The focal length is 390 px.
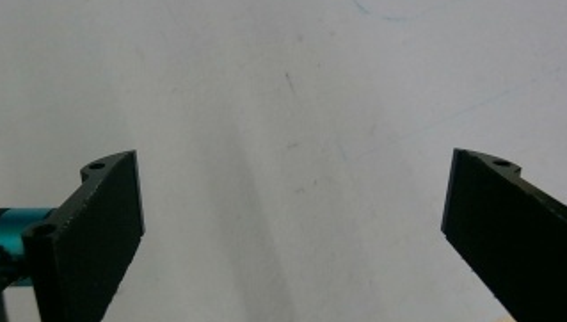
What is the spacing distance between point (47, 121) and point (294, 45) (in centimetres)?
15.8

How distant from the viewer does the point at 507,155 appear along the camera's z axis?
0.264m

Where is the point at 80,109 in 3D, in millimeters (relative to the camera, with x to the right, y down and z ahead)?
(-120, -31, 219)

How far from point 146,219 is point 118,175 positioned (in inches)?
5.44

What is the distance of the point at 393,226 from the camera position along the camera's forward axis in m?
0.243

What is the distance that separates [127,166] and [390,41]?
21.6 cm

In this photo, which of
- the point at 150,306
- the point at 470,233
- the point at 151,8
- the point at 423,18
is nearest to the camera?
the point at 470,233

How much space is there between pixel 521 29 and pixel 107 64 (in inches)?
11.07

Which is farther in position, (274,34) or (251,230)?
(274,34)

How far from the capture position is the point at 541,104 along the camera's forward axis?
274mm

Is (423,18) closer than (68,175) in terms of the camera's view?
No

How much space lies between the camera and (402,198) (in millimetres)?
247

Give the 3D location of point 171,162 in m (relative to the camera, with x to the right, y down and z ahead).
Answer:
(-0.066, 0.001, 0.224)

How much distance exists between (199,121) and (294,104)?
60 millimetres

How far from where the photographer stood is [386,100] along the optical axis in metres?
0.255

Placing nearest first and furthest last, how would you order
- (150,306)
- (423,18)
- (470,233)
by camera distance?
(470,233) → (150,306) → (423,18)

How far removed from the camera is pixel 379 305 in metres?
0.235

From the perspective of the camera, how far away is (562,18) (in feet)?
0.944

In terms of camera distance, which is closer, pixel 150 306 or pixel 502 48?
pixel 150 306

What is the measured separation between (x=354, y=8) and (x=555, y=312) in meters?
0.226

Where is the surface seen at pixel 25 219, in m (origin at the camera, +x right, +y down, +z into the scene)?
(-0.050, 0.012, 0.072)

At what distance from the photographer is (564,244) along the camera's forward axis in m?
0.073

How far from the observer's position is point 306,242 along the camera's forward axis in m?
0.232
